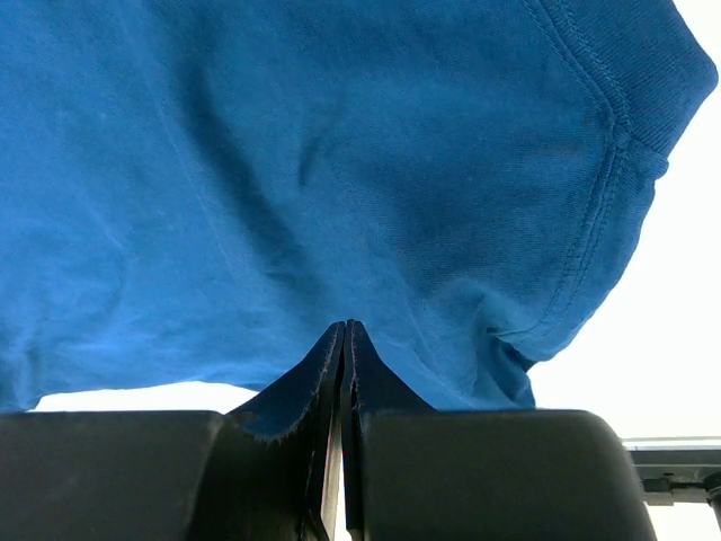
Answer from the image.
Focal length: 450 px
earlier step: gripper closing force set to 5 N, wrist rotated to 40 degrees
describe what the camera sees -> A wrist-camera view of a dark two-jaw gripper over a piece of blue fabric, likely a garment, lying on a bright white surface.
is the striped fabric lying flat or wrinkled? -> it's wrinkled, but plain, not striped
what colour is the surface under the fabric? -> white
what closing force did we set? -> 5 N
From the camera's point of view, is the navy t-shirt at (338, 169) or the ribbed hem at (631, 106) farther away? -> The navy t-shirt is the more distant one.
